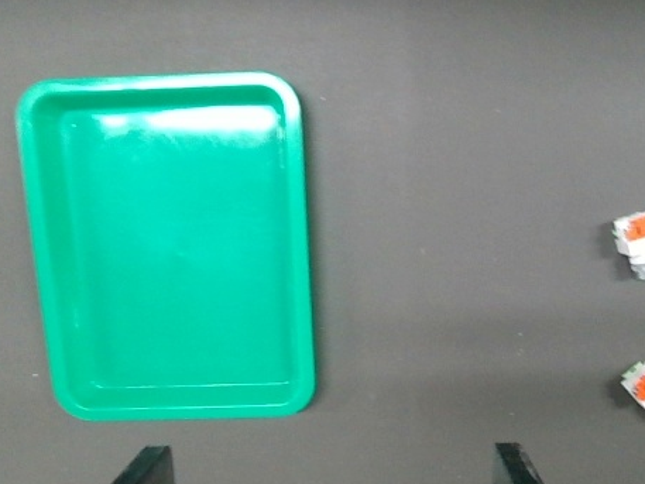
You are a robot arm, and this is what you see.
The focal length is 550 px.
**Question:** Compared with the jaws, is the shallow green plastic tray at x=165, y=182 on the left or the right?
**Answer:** left

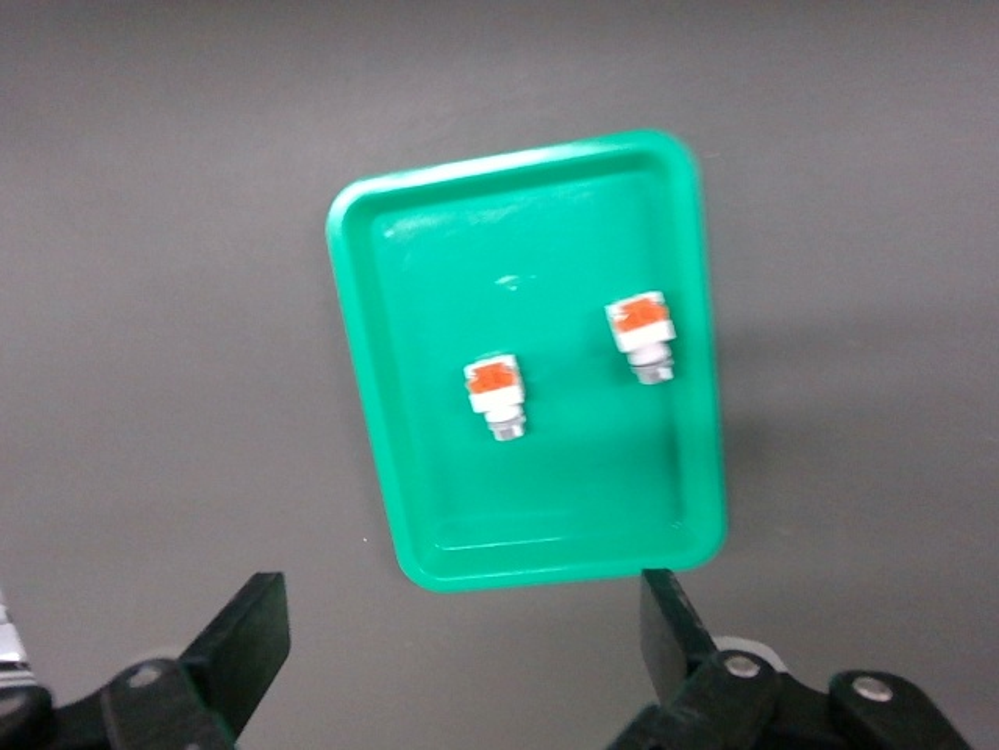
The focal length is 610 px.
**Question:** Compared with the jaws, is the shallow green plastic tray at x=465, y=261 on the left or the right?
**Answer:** left

